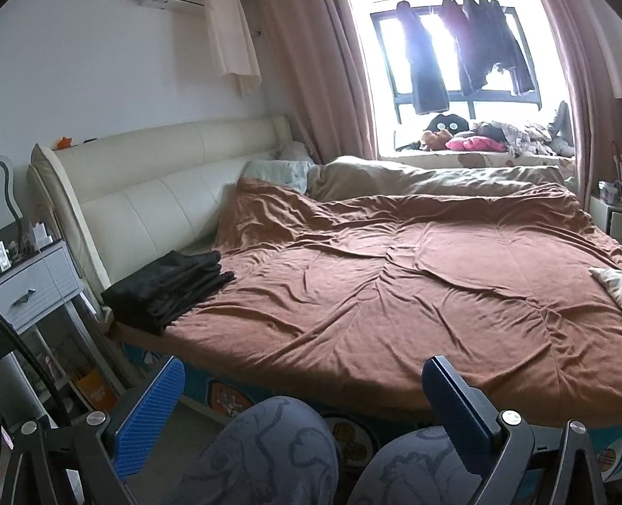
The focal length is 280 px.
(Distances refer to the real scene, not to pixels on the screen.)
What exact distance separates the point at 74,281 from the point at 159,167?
0.843m

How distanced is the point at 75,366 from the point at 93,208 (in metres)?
0.677

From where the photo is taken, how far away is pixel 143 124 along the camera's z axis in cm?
133.8

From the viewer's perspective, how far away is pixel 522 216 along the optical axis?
85.2cm

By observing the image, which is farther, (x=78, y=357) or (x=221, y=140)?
(x=221, y=140)

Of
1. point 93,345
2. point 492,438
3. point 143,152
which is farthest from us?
point 143,152

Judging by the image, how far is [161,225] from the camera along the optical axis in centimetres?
128.2

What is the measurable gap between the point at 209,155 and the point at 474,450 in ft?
6.265

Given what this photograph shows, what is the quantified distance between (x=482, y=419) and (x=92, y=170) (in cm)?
146.3

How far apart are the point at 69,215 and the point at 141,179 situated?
47.0 cm

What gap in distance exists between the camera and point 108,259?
101.8 cm

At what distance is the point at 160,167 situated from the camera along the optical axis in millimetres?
1369

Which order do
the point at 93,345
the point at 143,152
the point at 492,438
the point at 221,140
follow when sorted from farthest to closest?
the point at 221,140 → the point at 143,152 → the point at 93,345 → the point at 492,438

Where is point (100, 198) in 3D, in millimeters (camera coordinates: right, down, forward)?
(-942, -265, 1040)

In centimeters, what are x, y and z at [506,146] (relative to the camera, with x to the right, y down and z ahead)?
(135.5, -76.8, 158.2)

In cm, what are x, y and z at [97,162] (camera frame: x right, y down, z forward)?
(-97.7, -44.6, 102.8)

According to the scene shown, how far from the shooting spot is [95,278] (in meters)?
0.950

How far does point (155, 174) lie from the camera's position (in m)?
1.337

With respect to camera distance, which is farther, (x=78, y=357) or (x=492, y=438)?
(x=78, y=357)

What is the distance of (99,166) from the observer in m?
1.038

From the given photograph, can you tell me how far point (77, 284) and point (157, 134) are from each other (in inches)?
38.70

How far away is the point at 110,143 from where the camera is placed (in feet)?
3.580
